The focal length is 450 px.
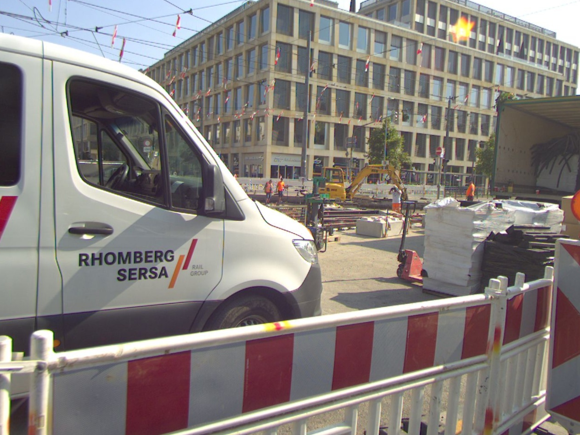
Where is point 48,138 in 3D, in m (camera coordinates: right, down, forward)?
(-1.34, -0.42, 2.41)

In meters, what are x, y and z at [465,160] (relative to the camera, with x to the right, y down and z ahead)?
(24.85, -7.93, 65.93)

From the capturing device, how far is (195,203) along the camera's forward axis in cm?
299

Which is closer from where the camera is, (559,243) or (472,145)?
(559,243)

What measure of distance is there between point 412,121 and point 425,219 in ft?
183

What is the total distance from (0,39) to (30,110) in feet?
1.29

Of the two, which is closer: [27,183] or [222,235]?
[27,183]

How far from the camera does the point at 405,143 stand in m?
59.2

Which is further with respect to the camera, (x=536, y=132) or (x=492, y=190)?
(x=536, y=132)

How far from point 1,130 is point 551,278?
3.28 meters

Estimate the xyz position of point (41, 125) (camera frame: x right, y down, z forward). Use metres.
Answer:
(-1.37, -0.49, 2.40)

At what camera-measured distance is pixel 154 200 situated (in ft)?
9.33

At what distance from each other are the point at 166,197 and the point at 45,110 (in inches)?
33.4

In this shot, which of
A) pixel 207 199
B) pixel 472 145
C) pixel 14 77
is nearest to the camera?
pixel 14 77

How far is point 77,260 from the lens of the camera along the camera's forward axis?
2.53 meters

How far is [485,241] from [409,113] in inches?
2204

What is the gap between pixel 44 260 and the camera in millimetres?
2433

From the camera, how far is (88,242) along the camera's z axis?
2.58 meters

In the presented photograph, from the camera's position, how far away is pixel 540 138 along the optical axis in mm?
15395

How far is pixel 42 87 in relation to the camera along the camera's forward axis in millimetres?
2420

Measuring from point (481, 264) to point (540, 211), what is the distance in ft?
5.07

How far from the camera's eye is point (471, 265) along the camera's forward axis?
6200 mm

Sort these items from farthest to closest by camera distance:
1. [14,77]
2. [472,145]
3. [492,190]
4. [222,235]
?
[472,145]
[492,190]
[222,235]
[14,77]
